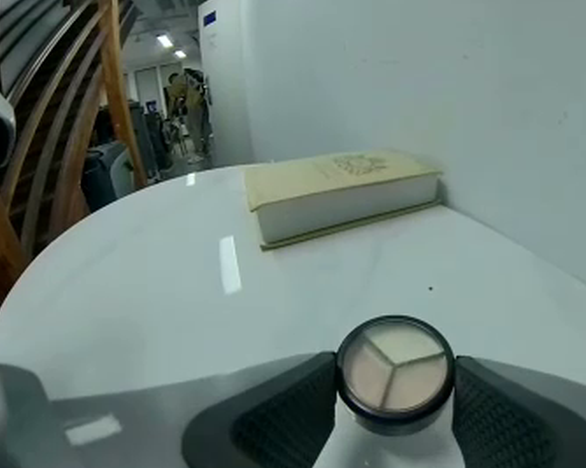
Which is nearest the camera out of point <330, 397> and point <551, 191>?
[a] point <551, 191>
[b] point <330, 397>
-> b
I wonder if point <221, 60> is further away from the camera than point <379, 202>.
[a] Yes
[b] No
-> a
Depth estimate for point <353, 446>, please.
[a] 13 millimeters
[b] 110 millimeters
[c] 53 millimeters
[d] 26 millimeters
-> b
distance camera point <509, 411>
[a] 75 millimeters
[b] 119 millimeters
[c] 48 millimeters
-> c
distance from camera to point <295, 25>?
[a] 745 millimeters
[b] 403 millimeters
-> a
